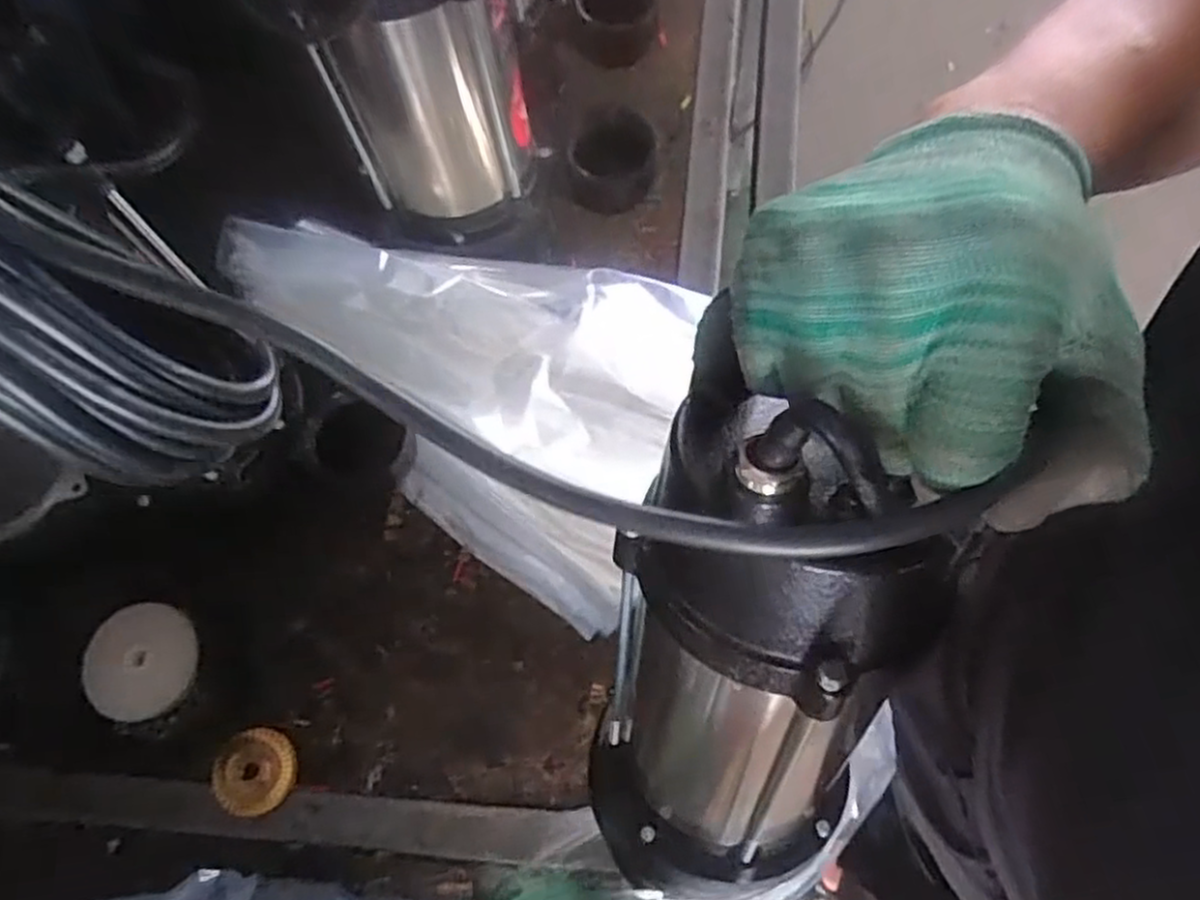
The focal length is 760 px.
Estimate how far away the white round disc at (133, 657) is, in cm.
53.9
